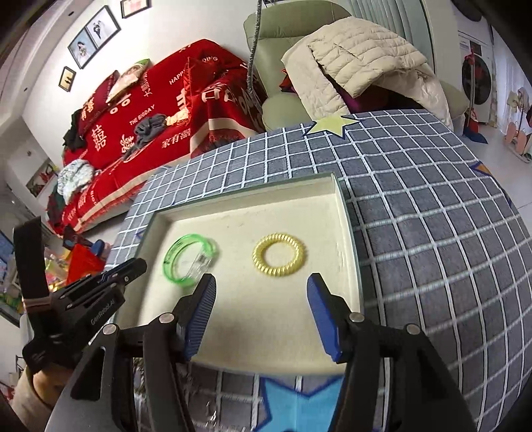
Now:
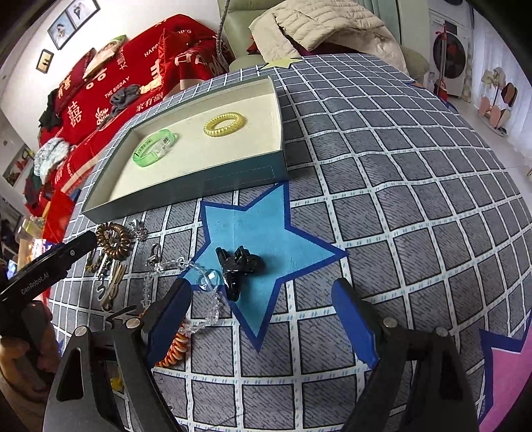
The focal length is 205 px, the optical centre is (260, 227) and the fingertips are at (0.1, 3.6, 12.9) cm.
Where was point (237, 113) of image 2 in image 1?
[294, 238]
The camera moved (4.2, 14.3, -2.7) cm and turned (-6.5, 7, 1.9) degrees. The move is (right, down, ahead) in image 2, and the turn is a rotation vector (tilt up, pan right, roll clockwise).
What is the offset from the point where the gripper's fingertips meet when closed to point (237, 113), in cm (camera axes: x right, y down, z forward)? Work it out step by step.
In image 1: (294, 238)
Lens distortion: too large to triangulate
Depth ≈ 25.0 cm
Right of the camera ≈ -3.2 cm
Down from the camera ≈ -15.6 cm
From the fingertips = (right, down, depth) - fingertips = (-3.2, -15.6, 25.0) - (0.1, 3.6, 12.9) = (-3.3, -19.2, 12.1) cm
Is that point where the fingertips would close? no
